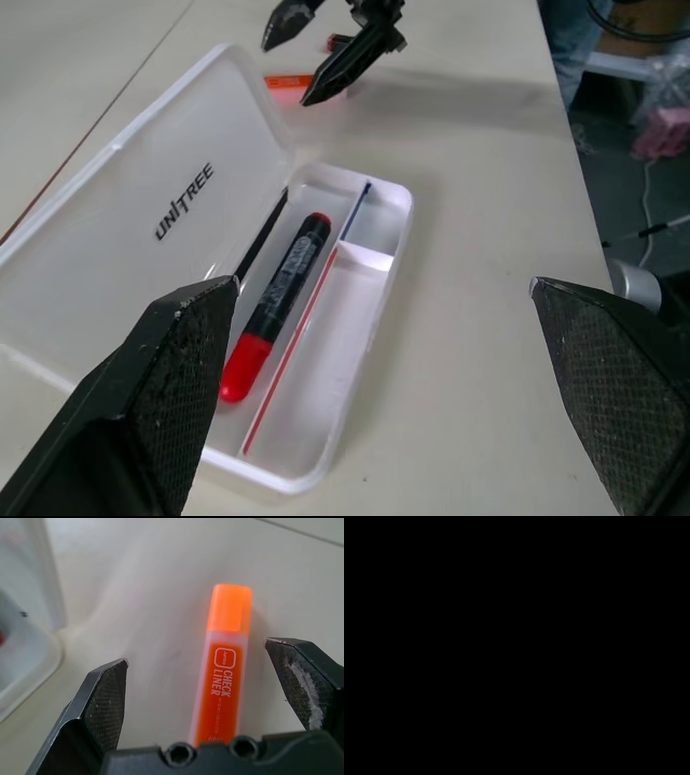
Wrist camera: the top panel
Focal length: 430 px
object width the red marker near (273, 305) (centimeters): 1.7
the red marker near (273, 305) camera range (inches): 9.0
